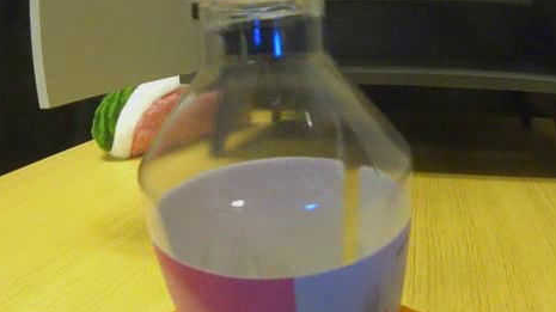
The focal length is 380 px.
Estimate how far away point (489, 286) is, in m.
0.228
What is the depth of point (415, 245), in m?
0.292
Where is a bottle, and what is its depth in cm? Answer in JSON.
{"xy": [276, 163], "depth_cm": 7.3}
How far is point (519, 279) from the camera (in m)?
0.230
